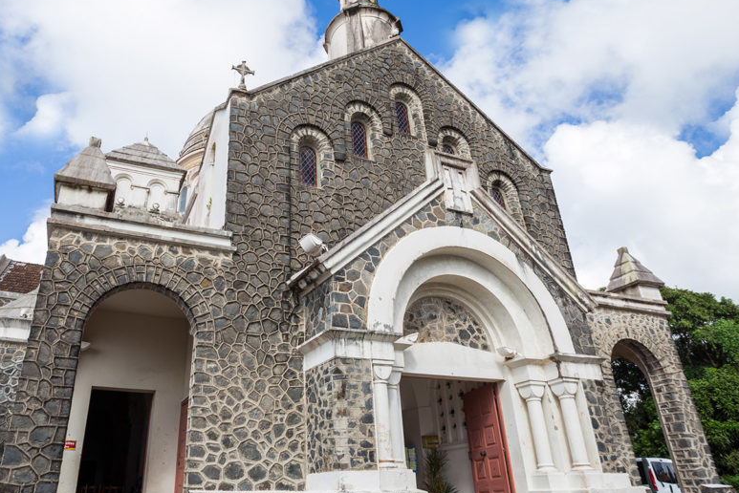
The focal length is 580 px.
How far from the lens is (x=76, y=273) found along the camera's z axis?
919 centimetres

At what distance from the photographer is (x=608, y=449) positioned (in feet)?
35.8

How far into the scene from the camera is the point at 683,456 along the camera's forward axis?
1444cm

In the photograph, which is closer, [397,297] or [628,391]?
[397,297]

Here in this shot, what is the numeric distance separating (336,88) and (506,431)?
832 centimetres

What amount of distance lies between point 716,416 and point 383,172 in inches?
684

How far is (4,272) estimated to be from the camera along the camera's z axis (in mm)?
22801

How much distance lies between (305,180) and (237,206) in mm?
1949

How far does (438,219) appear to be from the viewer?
10.8 metres

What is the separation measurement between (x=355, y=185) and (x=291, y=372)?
4.44 metres

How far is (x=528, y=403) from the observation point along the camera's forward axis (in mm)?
10893

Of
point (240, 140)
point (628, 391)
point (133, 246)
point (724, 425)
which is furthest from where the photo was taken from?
point (628, 391)

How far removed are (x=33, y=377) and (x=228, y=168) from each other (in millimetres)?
4992

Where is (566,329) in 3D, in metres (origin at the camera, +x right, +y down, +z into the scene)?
(3.78, 1.58, 11.34)

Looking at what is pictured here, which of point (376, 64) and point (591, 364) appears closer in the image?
point (591, 364)

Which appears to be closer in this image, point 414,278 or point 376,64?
point 414,278

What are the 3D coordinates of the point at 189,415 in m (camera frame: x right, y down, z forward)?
(-2.86, 2.67, 9.21)

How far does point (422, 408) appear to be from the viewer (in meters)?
13.7

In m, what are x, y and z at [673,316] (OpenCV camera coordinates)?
(14.37, 3.29, 28.02)

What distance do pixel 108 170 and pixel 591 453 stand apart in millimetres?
10014

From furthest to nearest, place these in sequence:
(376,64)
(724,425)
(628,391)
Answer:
(628,391), (724,425), (376,64)

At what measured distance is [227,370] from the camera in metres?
9.71

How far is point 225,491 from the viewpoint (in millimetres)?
8956
